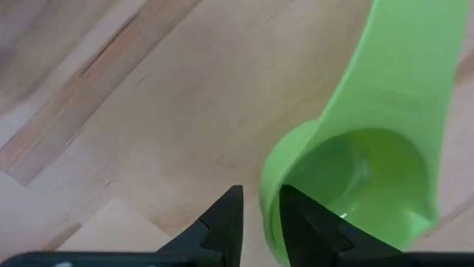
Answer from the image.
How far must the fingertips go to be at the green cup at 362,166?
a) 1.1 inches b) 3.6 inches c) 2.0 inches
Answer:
c)
